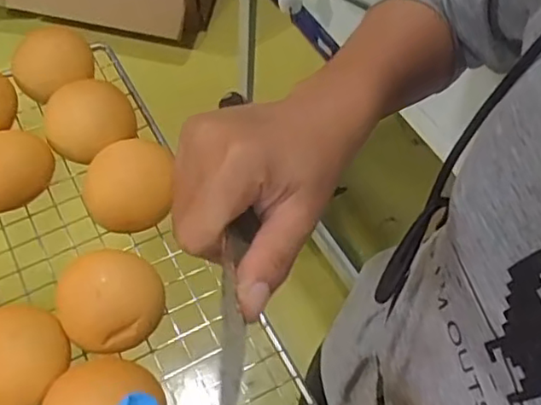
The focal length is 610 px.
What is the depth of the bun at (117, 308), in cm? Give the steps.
Edges: (55, 302), (166, 302)
Physical span ≈ 9.3 cm
Span in the image = 166 − 55 = 111 px
Depth = focal length × physical span / span in the image = 610 × 9.3 / 111 = 51.1 cm
